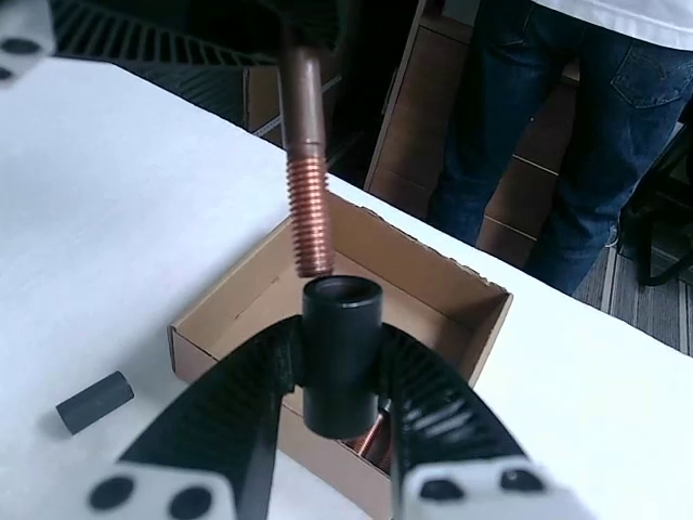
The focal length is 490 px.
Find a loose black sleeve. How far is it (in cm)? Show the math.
Pixel: (93, 402)
Opposite edges: (87, 388), (103, 416)
Span in the image = sqrt((103 - 87)^2 + (416 - 388)^2) = 32 px
Real span ≈ 1.7 cm
Distance from the camera = focal length * real span / span in the image = 490 * 1.7 / 32 = 26.0 cm
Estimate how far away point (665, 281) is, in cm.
159.9
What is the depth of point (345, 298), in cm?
12.9
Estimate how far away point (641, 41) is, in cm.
74.0
